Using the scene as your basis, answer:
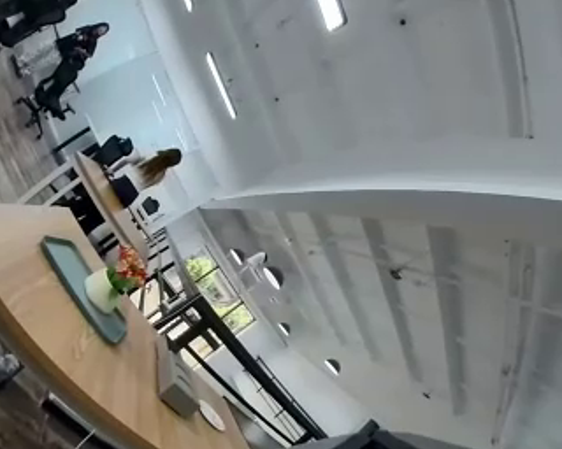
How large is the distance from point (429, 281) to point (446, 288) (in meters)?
0.288

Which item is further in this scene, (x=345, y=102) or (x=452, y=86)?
(x=345, y=102)

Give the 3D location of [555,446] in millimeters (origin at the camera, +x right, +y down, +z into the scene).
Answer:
(4102, 3259, 1649)

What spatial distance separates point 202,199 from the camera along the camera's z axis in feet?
19.849

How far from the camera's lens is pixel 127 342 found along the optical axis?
77.8 cm

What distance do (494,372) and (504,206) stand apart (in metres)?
3.853

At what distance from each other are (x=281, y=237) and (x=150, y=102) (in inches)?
170.69

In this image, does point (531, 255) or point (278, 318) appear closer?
point (531, 255)

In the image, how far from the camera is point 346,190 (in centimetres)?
184.8

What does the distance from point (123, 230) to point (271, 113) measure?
402.2 centimetres

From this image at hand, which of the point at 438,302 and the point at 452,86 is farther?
the point at 438,302

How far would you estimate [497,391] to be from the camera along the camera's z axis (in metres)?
2.802

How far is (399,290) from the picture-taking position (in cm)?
442.1

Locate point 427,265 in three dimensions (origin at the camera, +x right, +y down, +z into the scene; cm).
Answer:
(202.4, 50.8, 331.1)

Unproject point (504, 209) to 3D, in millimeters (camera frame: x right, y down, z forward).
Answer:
(899, -120, 869)

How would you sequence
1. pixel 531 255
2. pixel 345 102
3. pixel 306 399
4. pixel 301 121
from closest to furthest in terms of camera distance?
pixel 531 255 → pixel 345 102 → pixel 301 121 → pixel 306 399

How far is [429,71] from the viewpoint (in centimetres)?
230.9

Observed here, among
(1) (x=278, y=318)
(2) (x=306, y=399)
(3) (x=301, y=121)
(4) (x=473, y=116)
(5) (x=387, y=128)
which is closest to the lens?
(4) (x=473, y=116)

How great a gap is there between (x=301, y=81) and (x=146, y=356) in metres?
4.359

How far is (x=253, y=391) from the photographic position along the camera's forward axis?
805.1 centimetres

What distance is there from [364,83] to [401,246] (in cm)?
238.4

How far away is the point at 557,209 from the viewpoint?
657 millimetres

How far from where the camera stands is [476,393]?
332.5cm
